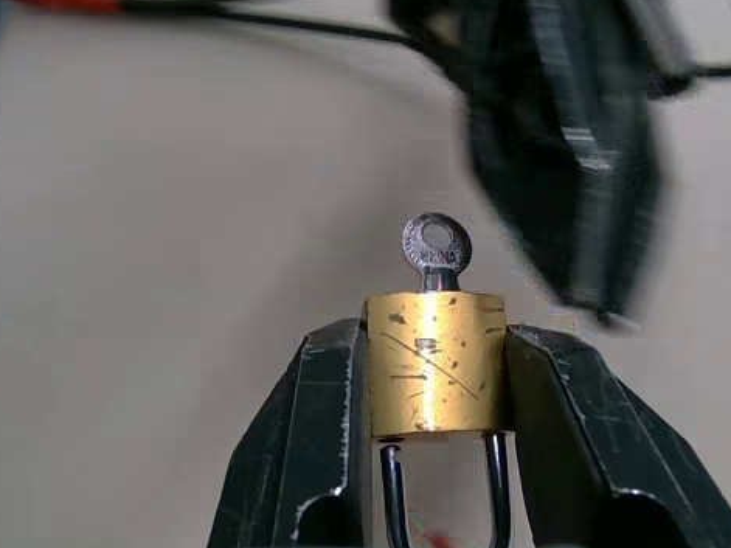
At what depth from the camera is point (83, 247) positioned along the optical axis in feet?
0.652

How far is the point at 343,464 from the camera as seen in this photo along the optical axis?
0.064 metres

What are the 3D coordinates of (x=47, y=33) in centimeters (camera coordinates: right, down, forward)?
(-11.6, -8.8, 23.4)

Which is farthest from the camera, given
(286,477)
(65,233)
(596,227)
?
(65,233)

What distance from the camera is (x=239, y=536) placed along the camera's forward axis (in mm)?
61

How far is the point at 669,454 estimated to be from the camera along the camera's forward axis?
0.215ft

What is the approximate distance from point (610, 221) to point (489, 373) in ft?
0.101

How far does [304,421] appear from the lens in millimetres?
70

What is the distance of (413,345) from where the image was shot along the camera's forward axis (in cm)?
10.1

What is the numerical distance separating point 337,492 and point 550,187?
0.064 meters

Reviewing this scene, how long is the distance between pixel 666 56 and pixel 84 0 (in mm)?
208

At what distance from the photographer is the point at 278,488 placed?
0.063 meters

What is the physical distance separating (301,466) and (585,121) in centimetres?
6.9

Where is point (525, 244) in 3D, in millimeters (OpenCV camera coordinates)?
(27, -5, 103)

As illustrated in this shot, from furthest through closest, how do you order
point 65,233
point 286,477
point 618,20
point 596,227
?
point 65,233 → point 618,20 → point 596,227 → point 286,477

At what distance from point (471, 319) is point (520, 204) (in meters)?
0.021

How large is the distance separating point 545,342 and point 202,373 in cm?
12.7

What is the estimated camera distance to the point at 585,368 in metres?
0.080

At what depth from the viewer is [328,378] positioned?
79 mm

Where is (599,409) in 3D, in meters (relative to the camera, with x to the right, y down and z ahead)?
(0.028, 0.016, 0.070)

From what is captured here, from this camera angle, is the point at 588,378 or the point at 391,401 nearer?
the point at 588,378

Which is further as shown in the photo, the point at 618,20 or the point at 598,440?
the point at 618,20

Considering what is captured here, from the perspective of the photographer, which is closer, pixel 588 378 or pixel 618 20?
pixel 588 378
